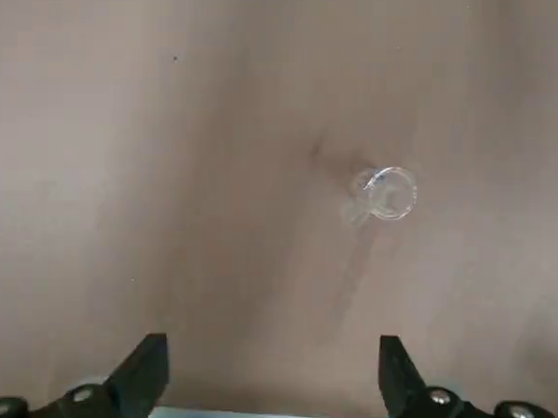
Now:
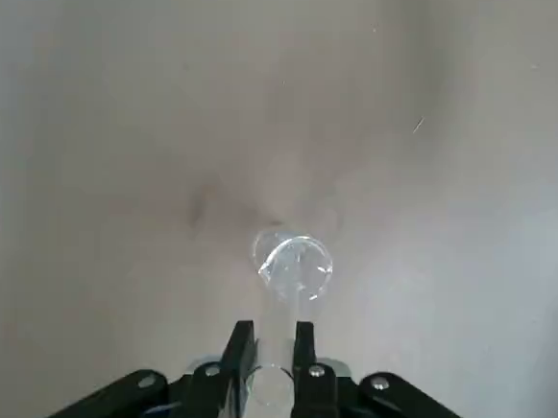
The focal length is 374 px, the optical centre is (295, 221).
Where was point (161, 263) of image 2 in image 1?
[286, 185]
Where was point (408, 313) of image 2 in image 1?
[472, 258]
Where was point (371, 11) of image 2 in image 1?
[464, 5]
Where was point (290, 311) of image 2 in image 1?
[375, 236]
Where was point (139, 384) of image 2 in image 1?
on the gripper
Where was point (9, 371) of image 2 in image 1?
[180, 247]
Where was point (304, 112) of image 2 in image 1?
[402, 82]
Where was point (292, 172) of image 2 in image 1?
[388, 128]
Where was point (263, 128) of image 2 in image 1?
[370, 93]
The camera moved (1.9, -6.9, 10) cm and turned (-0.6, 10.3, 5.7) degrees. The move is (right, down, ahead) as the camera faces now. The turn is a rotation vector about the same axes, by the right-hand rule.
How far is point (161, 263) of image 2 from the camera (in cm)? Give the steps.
Same point in image 1: (286, 185)
Lens distortion: small
With the camera's turn undone = (286, 185) rotated by (0.6, -10.3, -5.7) degrees = (214, 185)
Disparity in y = 185 - 263 = -78 px
Pixels from centre = 185 - 221 = -36 px
Depth = (focal length * move down - pixels from centre * move ahead) / disparity = (374 * (-6.9) - (-36) * 10) / (-78) = (-2580.6 - (-360)) / (-78) = -2220.6 / (-78) = 28.5 cm
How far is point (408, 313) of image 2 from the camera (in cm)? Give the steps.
Same point in image 1: (472, 258)
Lens distortion: small
With the camera's turn undone = (472, 258) rotated by (0.6, -10.3, -5.7) degrees = (398, 238)
Disparity in y = 238 - 313 = -75 px
Pixels from centre = 238 - 221 = 17 px
Depth = (focal length * move down - pixels from centre * move ahead) / disparity = (374 * (-6.9) - 17 * 10) / (-75) = (-2580.6 - 170) / (-75) = -2750.6 / (-75) = 36.7 cm
